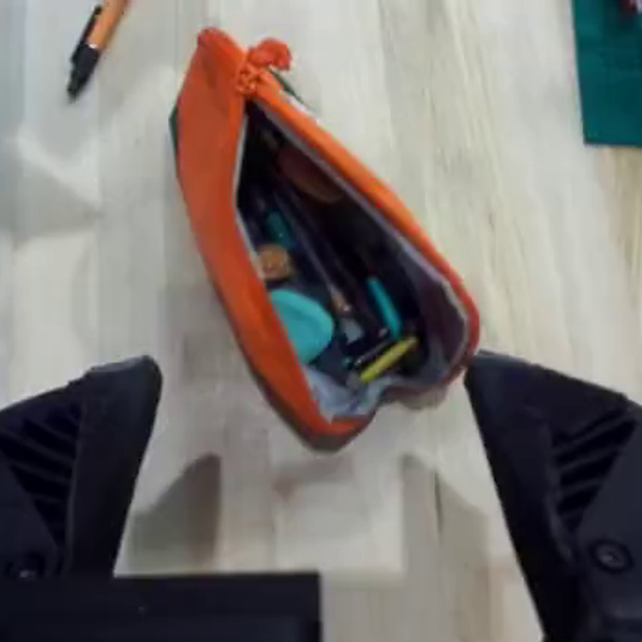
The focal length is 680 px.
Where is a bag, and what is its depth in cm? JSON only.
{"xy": [348, 306], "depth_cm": 37.1}
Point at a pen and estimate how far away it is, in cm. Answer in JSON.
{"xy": [86, 47], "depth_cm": 41.5}
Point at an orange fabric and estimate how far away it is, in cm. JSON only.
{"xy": [230, 76], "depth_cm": 32.1}
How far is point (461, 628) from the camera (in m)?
0.355
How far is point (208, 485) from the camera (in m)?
0.364
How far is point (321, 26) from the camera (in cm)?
44.6
